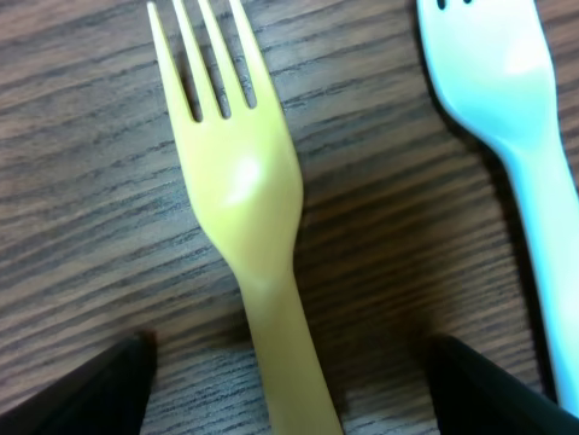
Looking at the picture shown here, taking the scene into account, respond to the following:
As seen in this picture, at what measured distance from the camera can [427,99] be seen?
91 millimetres

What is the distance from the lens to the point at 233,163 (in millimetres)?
84

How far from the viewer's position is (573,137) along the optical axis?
9.2 cm

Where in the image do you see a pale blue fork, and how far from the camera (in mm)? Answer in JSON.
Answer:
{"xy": [518, 110], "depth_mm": 81}

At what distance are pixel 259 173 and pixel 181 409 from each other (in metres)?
0.064

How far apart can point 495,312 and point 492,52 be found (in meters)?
0.060

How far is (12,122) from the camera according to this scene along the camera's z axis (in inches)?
3.57

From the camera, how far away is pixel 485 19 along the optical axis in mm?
80

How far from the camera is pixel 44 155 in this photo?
0.092m

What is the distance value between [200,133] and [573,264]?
0.086 meters

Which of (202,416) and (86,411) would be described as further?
(202,416)

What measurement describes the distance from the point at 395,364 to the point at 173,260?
0.061m

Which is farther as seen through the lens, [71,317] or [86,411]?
[71,317]

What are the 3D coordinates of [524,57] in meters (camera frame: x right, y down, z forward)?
(0.048, -0.033, 0.080)

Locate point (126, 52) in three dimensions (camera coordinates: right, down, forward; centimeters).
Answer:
(-3.8, -3.8, 8.9)

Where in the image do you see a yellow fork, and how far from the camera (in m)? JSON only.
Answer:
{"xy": [251, 206], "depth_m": 0.084}

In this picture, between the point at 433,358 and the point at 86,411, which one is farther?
the point at 433,358

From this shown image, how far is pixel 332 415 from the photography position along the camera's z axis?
90mm

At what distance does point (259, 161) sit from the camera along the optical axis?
8.4 cm
